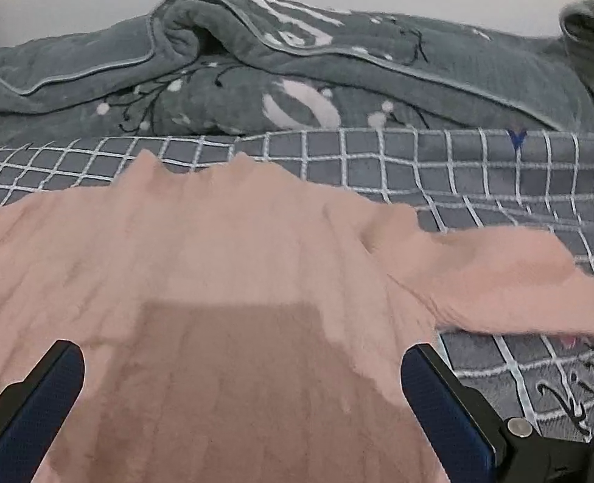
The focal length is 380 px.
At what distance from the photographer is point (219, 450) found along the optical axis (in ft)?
0.466

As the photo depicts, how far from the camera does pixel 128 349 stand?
18.2 centimetres

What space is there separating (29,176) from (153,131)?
172mm

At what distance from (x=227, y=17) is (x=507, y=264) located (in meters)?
0.418

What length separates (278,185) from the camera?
341 mm

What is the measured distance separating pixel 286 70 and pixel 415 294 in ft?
1.082

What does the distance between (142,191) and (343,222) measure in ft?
0.613

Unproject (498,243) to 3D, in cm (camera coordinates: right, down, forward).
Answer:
(15.6, 0.2, 25.9)

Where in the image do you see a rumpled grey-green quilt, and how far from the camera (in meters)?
[237, 79], 0.427 meters

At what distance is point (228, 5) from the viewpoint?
417 millimetres

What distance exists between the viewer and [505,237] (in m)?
0.262

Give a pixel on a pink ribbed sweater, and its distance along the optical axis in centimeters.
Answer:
[237, 310], 21.8 centimeters

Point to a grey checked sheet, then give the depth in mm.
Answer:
(541,189), 373 mm

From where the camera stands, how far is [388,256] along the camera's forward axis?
273mm

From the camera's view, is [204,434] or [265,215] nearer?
[204,434]

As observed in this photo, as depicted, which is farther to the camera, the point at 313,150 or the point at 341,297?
the point at 313,150

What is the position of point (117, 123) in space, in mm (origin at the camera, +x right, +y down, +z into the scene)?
(-236, -160, 442)

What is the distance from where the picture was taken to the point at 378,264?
0.264 meters

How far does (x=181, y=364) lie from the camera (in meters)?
0.180

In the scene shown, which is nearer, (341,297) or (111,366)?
(111,366)
